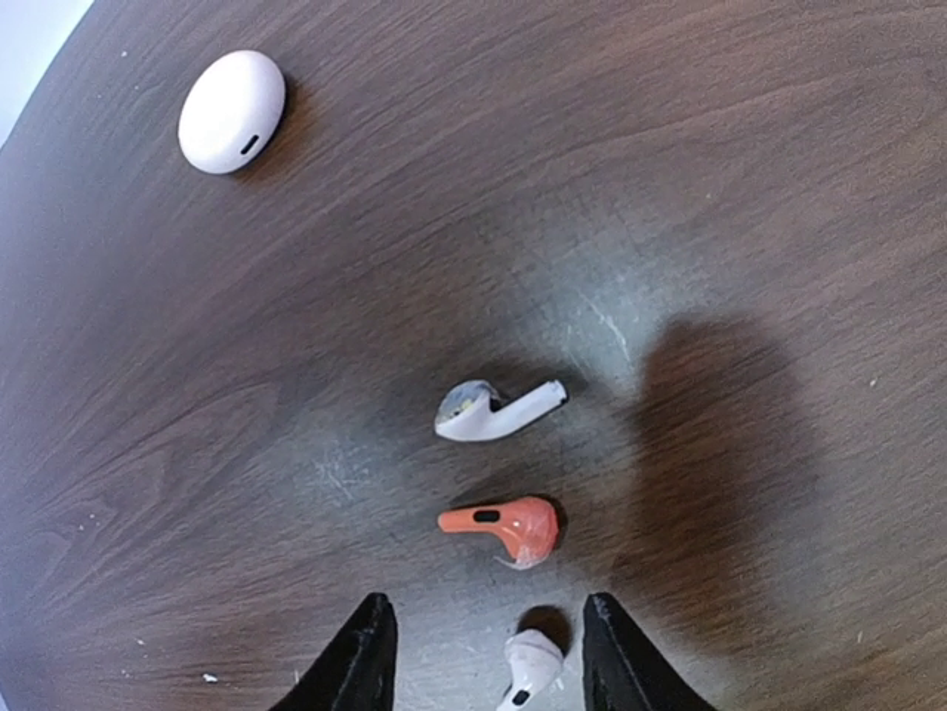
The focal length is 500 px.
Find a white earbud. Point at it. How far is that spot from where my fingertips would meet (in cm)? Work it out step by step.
Where the fingertips would meet: at (488, 621), depth ≈ 9.2 cm
White earbud: at (471, 414), depth ≈ 11.9 cm
Forward = object depth - fingertip depth = 11.9 - 9.2 = 2.7 cm
Right of the fingertips ≈ -0.4 cm
Down from the fingertips ≈ -4.0 cm
Distance = √(forward² + right² + down²) = √(2.7² + (-0.4)² + (-4.0)²) = 4.8 cm
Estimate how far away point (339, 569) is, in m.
0.14
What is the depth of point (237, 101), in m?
0.15
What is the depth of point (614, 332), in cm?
11.9
